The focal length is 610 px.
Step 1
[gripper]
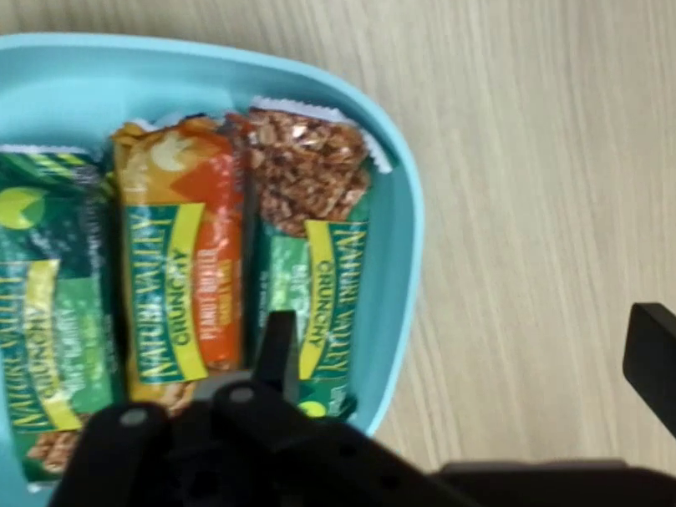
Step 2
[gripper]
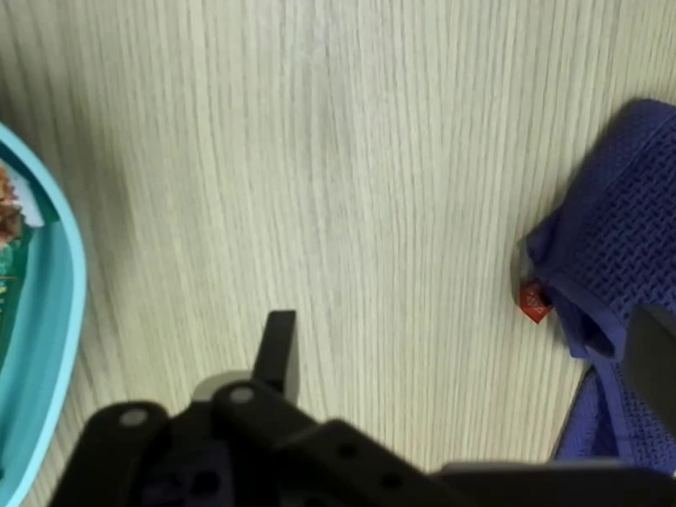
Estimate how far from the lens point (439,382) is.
308 mm
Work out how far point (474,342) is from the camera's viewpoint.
306 mm
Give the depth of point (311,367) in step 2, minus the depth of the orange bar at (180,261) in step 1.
73 mm
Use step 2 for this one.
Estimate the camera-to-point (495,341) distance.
311 mm
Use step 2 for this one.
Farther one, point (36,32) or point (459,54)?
Point (459,54)
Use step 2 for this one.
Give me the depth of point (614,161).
273 mm
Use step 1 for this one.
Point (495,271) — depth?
282 mm
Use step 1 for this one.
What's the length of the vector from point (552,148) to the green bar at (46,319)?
211 mm
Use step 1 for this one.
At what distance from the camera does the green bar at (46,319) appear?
198 mm
